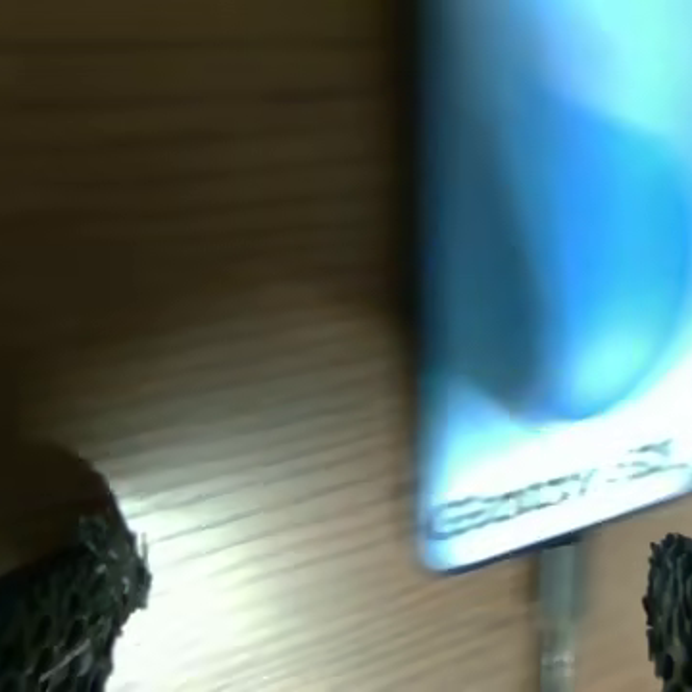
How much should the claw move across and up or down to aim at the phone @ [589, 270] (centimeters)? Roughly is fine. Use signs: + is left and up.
[-4, +4]
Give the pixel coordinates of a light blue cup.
Not in the image.
